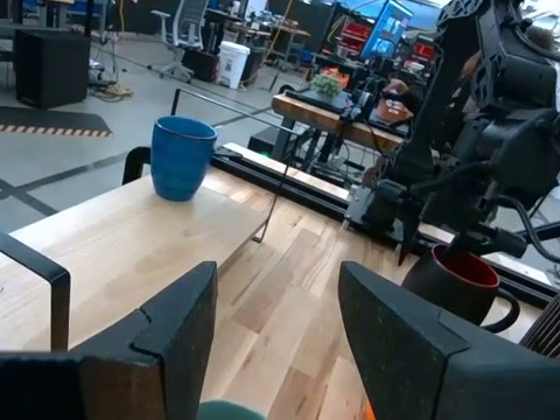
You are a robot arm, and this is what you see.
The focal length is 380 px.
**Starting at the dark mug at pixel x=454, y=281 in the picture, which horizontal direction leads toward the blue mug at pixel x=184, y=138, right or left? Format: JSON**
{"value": "left"}

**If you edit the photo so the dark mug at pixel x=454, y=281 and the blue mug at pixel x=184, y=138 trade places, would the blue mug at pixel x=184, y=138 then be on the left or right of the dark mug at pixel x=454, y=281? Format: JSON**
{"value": "right"}

